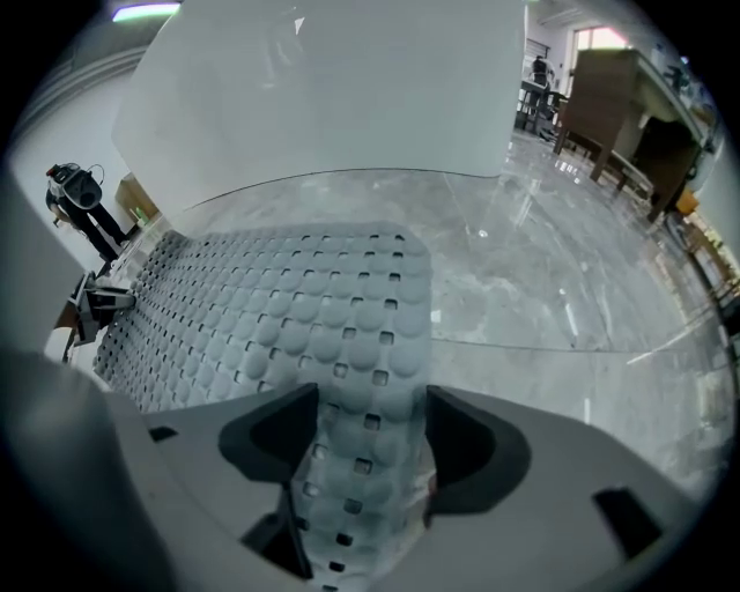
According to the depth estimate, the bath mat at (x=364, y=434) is 84 millimeters from the camera.
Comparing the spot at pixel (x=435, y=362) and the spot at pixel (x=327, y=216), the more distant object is the spot at pixel (x=327, y=216).
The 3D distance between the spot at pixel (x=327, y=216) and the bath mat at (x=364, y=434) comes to 240 millimeters.
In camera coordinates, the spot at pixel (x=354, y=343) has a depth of 107 millimeters.
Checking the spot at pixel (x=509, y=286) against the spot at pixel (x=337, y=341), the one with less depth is the spot at pixel (x=337, y=341).
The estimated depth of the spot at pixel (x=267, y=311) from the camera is 120 millimeters.
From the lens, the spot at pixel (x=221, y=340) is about 112 millimeters away.
